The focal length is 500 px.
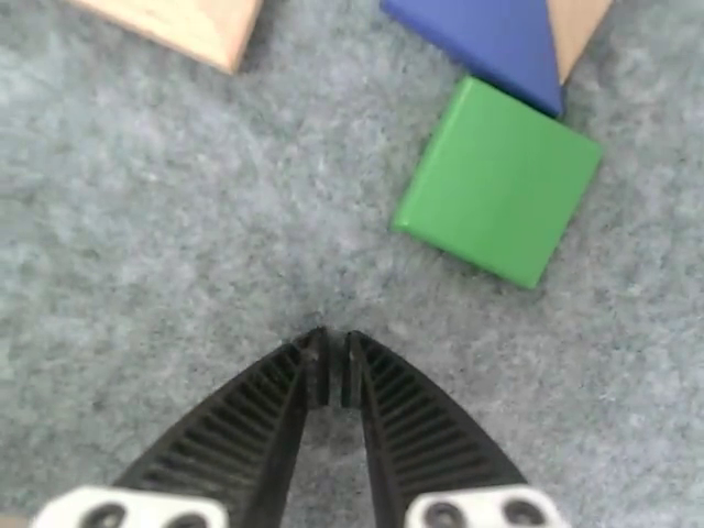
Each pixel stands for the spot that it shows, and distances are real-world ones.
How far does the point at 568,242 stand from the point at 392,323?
0.049 m

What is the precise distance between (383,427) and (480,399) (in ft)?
0.156

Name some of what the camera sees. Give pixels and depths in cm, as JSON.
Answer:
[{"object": "green square", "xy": [497, 182], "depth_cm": 11.0}]

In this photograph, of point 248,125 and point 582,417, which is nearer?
point 248,125

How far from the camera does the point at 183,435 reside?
0.291ft

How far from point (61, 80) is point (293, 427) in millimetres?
83

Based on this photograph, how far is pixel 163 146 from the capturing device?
0.105m

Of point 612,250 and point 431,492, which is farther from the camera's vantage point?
point 612,250

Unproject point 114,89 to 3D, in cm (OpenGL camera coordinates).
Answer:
(-4.6, 3.4, -10.0)

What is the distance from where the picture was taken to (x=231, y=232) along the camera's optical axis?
0.111 meters

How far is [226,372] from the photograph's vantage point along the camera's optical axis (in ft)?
0.382

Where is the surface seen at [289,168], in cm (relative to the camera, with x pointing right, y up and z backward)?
(-1.3, 2.0, -11.0)

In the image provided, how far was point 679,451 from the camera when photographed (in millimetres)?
144

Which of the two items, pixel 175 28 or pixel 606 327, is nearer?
pixel 175 28

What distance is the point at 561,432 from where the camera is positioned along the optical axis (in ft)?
0.448

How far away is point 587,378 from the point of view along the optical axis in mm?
135

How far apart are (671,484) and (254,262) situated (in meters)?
0.137

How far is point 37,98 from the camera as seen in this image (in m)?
0.097
